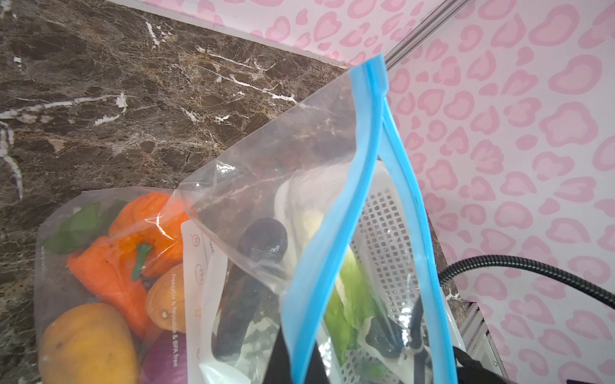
- Range to the orange carrot at (x=108, y=273)?
- about 202 mm
- Between the orange carrot at (x=108, y=273) and the point at (x=453, y=200), how far is it?
- about 801 mm
- How far away does the large yellow-brown potato at (x=87, y=349) sit from the point where this was shot?
- about 170 mm
